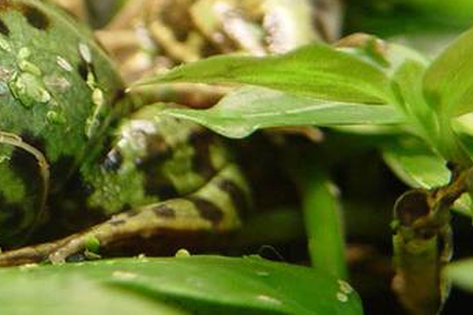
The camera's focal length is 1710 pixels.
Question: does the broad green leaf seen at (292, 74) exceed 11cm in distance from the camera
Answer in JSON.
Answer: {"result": true}

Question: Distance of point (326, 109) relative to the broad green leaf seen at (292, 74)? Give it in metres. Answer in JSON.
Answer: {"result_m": 0.006}

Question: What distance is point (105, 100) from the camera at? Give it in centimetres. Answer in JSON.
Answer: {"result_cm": 20.2}

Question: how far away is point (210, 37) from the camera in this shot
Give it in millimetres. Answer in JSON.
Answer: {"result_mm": 225}

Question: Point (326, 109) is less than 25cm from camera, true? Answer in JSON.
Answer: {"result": true}

